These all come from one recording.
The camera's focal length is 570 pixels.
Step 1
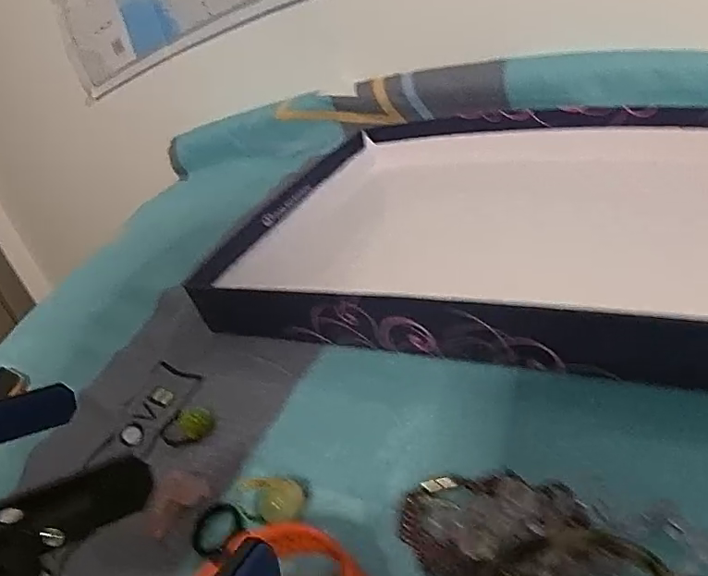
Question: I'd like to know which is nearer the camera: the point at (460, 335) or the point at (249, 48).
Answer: point at (460, 335)

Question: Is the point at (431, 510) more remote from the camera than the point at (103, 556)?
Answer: No

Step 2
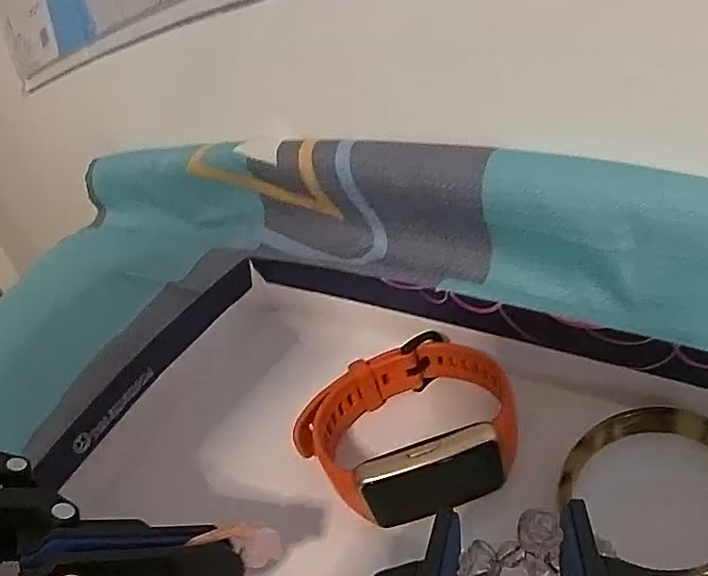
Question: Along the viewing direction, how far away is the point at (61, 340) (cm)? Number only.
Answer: 33.1

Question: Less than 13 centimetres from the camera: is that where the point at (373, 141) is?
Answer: No

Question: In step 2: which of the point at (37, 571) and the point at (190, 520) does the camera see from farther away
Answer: point at (190, 520)

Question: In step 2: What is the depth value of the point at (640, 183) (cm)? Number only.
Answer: 20.9

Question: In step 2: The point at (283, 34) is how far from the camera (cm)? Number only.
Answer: 30.6

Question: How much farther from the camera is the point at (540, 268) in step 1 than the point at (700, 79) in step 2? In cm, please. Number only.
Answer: 6.0

